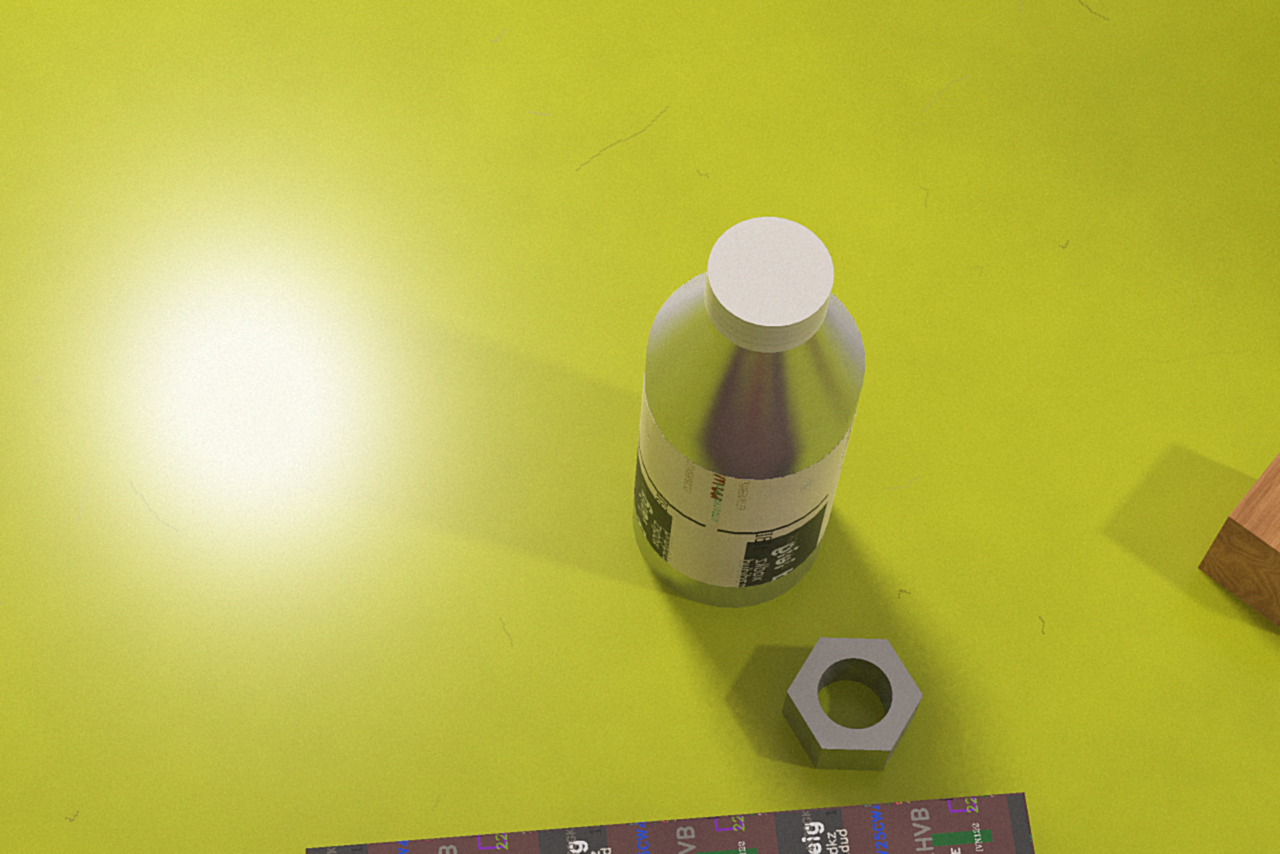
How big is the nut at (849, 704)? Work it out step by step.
Actual span ~ 4.0 cm
Opposite edges: (814, 766), (887, 640)
Apparent span = sqrt((887 - 814)**2 + (766 - 640)**2) = 146 px
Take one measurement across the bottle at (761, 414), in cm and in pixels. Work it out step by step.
Actual span ~ 5.4 cm
Opposite edges: (643, 391), (850, 432)
Apparent span = sqrt((850 - 643)**2 + (432 - 391)**2) = 211 px
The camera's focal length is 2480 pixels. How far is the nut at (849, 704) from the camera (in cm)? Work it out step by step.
Depth = focal length * actual span / apparent span = 2480 * 4.0 / 146 = 67.9 cm
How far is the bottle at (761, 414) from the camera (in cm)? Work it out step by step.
Depth = focal length * actual span / apparent span = 2480 * 5.4 / 211 = 63.5 cm
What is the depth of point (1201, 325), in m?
0.749
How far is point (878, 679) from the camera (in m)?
0.683
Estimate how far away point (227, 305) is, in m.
0.739
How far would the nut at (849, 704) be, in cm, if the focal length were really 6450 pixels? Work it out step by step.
Depth = focal length * actual span / apparent span = 6450 * 4.0 / 146 = 176.7 cm
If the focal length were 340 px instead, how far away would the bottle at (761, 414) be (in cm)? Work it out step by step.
Depth = focal length * actual span / apparent span = 340 * 5.4 / 211 = 8.7 cm
